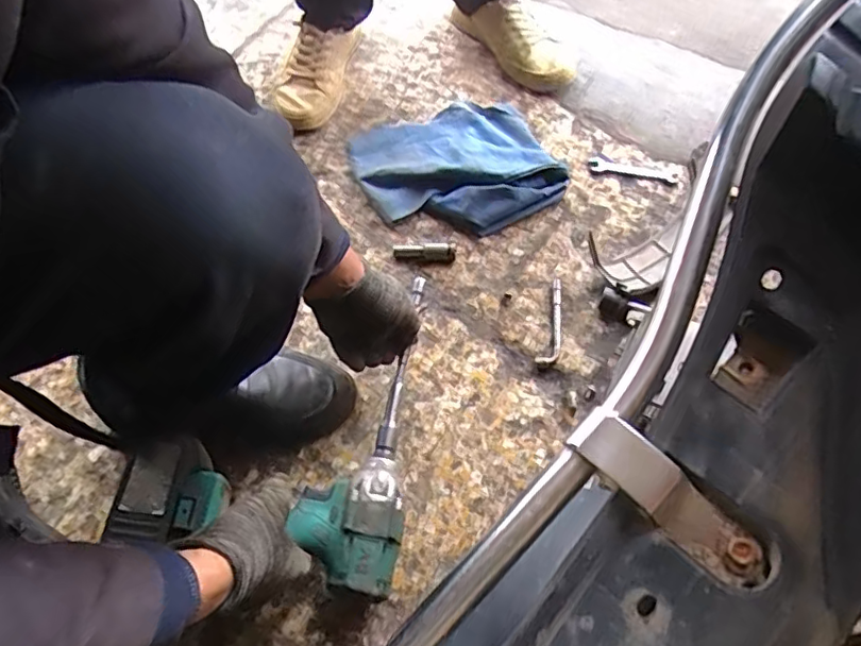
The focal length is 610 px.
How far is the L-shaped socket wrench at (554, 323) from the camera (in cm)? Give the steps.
Edge pixels: (559, 278), (538, 369)
Actual span across the line of sight ≈ 10.7 cm
Apparent span = √((559 - 538)² + (369 - 278)²) = 93 px
Distance from the camera = focal length · actual span / apparent span = 610 · 10.7 / 93 = 70.2 cm
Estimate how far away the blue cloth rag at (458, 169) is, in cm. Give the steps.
Edge pixels: (382, 219), (565, 165)
Actual span across the line of sight ≈ 25.1 cm
Apparent span = √((565 - 382)² + (219 - 165)²) = 191 px
Distance from the camera = focal length · actual span / apparent span = 610 · 25.1 / 191 = 80.2 cm
